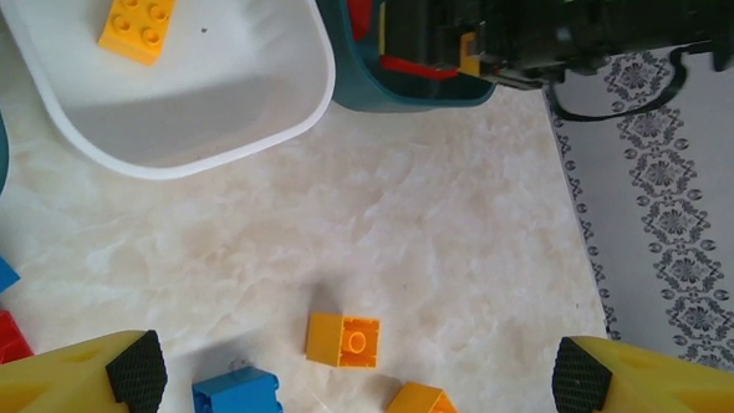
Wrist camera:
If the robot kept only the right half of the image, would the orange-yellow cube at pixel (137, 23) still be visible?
no

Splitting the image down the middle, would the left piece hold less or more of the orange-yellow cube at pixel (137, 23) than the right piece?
more

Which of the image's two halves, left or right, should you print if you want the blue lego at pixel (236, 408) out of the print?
right

